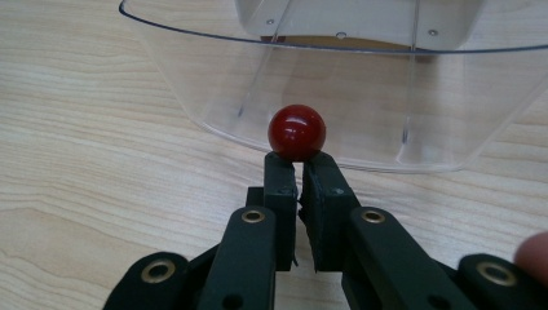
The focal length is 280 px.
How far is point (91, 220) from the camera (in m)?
0.13
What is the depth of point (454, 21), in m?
0.18
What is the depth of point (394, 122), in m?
0.14
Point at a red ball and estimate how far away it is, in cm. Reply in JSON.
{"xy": [295, 133], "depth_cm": 9.3}
